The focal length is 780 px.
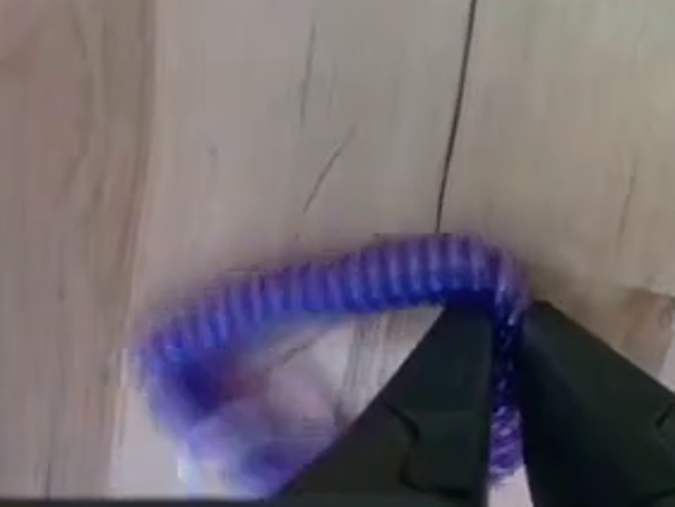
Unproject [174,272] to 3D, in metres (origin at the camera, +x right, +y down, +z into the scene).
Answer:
(-0.020, 0.002, 0.099)

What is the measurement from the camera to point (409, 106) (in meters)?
0.09

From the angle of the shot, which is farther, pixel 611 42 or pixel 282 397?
pixel 282 397

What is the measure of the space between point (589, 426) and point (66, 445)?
74 millimetres

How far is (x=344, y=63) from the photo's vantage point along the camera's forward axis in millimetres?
85

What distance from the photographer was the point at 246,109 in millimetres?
89

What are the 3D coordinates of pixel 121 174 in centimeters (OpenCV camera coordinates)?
(-2.5, -0.9, 9.5)

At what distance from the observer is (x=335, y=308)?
0.314 ft

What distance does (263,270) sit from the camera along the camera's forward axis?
0.317 ft

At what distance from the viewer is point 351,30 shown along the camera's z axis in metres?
0.08

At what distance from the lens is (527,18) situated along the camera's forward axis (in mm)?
80

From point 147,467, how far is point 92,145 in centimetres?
4.5

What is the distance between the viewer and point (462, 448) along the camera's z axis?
0.07 metres

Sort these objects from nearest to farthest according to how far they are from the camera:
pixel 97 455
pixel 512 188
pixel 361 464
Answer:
pixel 361 464 → pixel 512 188 → pixel 97 455

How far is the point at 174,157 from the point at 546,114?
0.141 ft

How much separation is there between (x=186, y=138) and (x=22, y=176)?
2.1 cm
